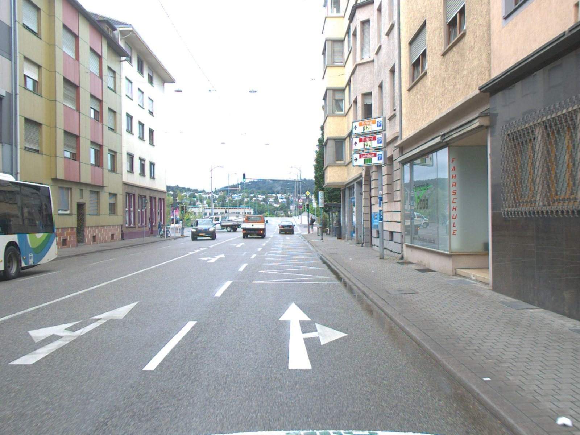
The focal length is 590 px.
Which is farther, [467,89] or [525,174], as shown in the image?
[467,89]

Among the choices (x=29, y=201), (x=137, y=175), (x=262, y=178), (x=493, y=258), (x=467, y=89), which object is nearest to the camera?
(x=493, y=258)

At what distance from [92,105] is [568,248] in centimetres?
3568

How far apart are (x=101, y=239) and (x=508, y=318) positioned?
36.1 meters

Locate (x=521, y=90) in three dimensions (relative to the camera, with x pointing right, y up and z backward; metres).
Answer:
(3.98, 2.08, -9.95)

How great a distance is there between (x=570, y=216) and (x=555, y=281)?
115 cm

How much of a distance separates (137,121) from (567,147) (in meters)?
46.6

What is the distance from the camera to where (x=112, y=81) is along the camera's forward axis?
44417mm

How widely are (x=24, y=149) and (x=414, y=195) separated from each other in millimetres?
19397

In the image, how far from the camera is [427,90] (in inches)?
661

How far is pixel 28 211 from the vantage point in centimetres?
1842

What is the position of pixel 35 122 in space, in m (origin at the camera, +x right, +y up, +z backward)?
(-13.24, 4.73, -30.68)

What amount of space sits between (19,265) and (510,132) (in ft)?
45.5

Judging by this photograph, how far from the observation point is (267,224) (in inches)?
2048

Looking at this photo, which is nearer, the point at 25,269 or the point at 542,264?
the point at 542,264

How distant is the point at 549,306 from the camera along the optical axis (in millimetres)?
9093

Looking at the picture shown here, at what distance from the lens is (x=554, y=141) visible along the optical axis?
912 cm

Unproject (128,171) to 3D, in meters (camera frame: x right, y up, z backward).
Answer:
(-13.14, 3.60, -47.95)

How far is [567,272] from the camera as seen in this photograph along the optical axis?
8525mm

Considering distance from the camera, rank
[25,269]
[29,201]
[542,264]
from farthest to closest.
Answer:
[29,201] → [25,269] → [542,264]

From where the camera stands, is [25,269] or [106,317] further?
[25,269]

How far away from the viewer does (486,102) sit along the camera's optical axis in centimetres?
1177

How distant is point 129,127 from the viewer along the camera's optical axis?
48890 millimetres
